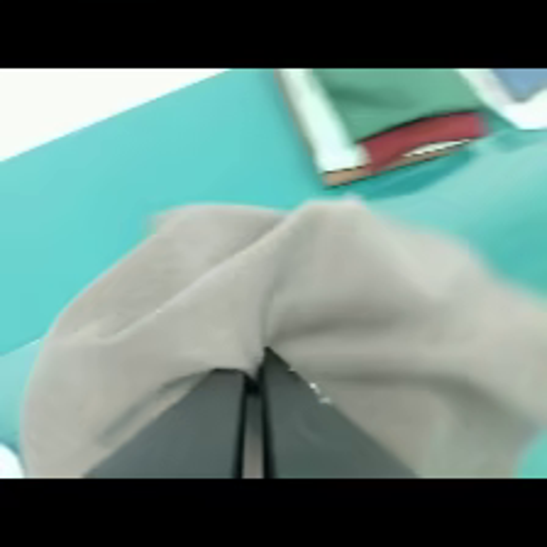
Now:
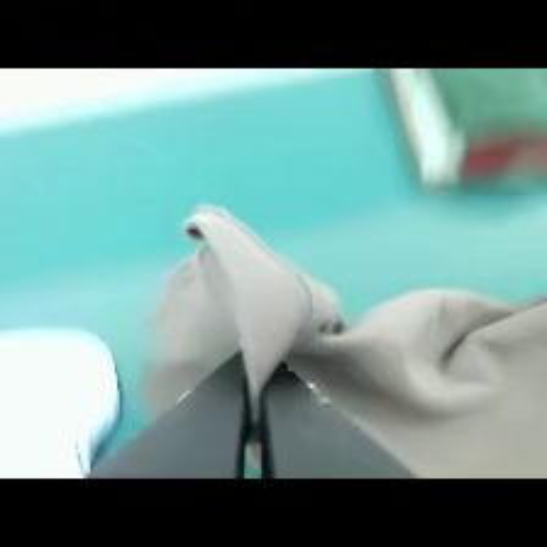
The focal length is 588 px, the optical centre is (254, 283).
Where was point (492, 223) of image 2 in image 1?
[393, 198]
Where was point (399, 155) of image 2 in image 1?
[288, 141]
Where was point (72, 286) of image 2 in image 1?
out of view
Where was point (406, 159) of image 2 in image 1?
[296, 145]
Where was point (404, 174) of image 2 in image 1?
[295, 162]
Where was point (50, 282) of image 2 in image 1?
out of view
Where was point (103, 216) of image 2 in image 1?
out of view
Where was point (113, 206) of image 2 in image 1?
out of view
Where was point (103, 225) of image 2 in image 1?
out of view
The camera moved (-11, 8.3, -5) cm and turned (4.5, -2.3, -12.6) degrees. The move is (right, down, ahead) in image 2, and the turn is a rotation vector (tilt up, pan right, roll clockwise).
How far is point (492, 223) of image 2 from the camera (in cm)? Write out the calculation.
Match in image 1: (393, 198)
Lens distortion: small
With the camera's turn undone = (393, 198) rotated by (-4.5, 2.3, 12.6) degrees = (427, 279)
Disparity in x = 427 - 492 = -65 px
Pixels from centre = 427 - 254 = 173 px
Depth = (focal length · move right - pixels from centre · move ahead) / disparity = (588 · (-11) - 173 · (-5)) / (-65) = (-6468 - (-865)) / (-65) = -5603 / (-65) = 86.2 cm
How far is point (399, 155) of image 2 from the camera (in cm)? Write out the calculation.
Match in image 1: (288, 141)
Lens distortion: small
With the camera's turn undone = (288, 141) rotated by (-4.5, 2.3, 12.6) degrees = (336, 201)
Disparity in x = 336 - 399 = -63 px
Pixels from centre = 336 - 254 = 82 px
Depth = (focal length · move right - pixels from centre · move ahead) / disparity = (588 · (-11) - 82 · (-5)) / (-63) = (-6468 - (-410)) / (-63) = -6058 / (-63) = 96.2 cm
